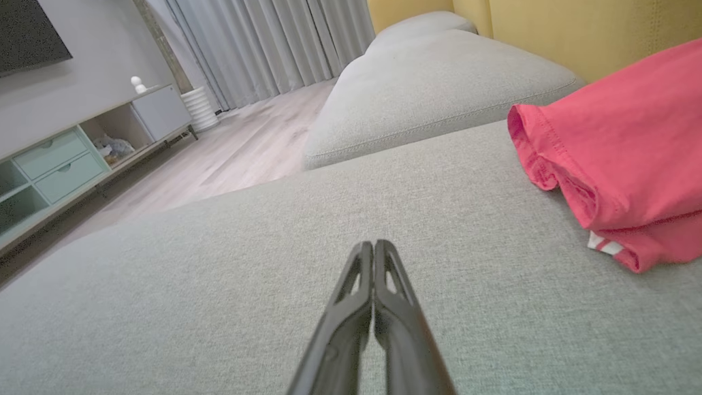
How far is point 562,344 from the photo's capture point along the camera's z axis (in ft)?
0.478

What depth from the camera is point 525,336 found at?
0.154m

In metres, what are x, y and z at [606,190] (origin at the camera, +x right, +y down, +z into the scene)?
(0.143, -0.004, 0.179)

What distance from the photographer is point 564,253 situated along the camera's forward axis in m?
0.186

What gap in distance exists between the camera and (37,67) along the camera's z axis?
2.149 meters

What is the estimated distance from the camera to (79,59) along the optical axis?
250.9 cm

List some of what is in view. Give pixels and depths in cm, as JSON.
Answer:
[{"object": "garment", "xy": [670, 142], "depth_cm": 18.4}]

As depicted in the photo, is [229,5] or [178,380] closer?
[178,380]

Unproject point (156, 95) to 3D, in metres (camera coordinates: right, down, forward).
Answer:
(-1.478, -0.778, 2.687)

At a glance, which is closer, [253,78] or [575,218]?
[575,218]

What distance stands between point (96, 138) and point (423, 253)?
2911mm

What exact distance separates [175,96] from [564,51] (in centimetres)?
291.2

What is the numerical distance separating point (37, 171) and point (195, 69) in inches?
90.99

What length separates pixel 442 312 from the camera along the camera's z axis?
18.0cm

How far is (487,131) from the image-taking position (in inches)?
15.15

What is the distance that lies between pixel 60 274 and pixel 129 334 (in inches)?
10.43

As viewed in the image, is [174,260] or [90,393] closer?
[90,393]

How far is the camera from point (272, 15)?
3.463 m
